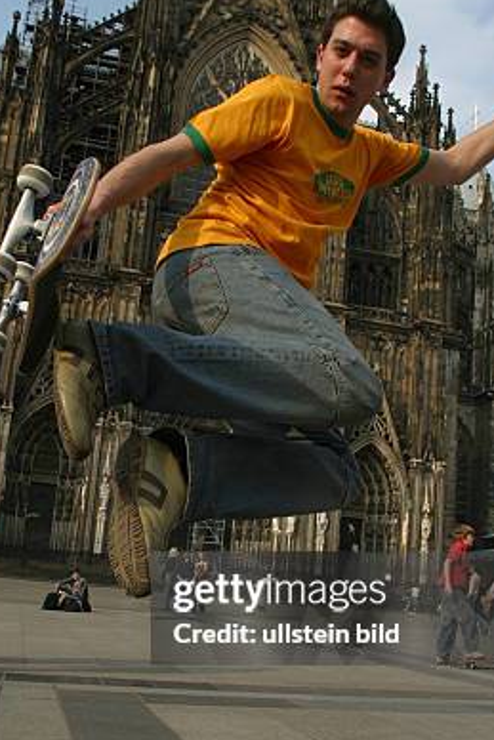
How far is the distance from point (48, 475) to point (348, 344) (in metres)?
24.9

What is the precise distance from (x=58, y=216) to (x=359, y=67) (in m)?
1.01

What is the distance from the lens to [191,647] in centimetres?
899

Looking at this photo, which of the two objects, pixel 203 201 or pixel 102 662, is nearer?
pixel 203 201

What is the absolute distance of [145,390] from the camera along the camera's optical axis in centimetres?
207

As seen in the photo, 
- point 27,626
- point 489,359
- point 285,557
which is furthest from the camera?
point 489,359

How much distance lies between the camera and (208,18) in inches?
1248

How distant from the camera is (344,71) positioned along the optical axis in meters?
2.51

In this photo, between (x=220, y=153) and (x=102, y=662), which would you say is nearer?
(x=220, y=153)

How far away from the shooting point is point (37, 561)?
24006mm

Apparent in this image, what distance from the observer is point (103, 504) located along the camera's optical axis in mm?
24284

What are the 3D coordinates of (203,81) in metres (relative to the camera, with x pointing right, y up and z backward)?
(-1.52, 10.01, -31.25)

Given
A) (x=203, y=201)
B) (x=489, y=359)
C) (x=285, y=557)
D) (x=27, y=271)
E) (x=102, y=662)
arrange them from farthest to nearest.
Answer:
(x=489, y=359) → (x=285, y=557) → (x=102, y=662) → (x=203, y=201) → (x=27, y=271)

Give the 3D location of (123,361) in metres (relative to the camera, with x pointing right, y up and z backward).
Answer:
(-0.29, 0.02, -2.04)

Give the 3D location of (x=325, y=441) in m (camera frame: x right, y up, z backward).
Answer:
(0.21, -0.19, -2.35)

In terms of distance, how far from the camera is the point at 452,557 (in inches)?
371

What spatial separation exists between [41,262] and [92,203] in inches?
7.4

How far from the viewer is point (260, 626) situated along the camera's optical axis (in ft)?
26.2

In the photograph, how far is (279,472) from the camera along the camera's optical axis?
2256 mm

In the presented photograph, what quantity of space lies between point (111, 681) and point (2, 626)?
4.27 m

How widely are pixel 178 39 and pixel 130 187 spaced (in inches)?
1209

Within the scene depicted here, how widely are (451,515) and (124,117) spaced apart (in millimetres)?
17270

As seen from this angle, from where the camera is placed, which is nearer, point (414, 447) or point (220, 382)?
point (220, 382)
